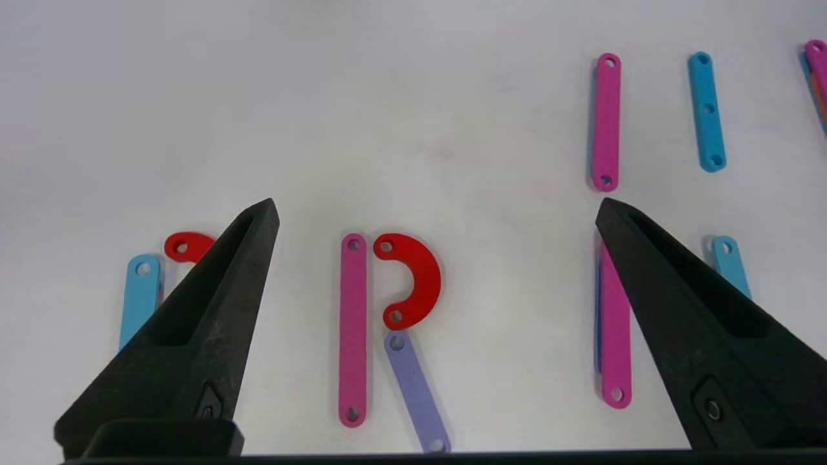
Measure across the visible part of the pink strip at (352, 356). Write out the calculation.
Real span ≈ 12.9 cm
Opposite edges: (352, 427), (354, 234)
Span in pixels = √((354 - 352)² + (427 - 234)²) = 193 px
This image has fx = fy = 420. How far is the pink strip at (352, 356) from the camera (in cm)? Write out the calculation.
Distance = focal length × real span / span in pixels = 420 × 12.9 / 193 = 28.1 cm
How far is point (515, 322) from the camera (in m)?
0.30
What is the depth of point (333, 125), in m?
0.34
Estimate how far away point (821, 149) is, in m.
0.37
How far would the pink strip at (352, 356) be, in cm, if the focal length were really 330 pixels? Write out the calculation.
Distance = focal length × real span / span in pixels = 330 × 12.9 / 193 = 22.1 cm
